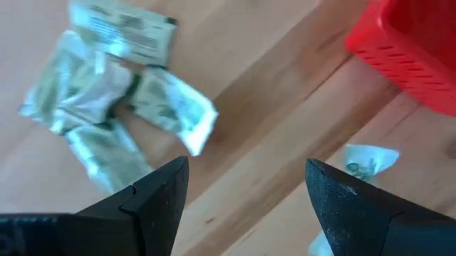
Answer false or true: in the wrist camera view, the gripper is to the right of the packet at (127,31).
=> True
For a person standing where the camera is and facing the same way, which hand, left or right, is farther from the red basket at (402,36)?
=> Left
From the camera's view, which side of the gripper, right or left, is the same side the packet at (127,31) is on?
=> Left
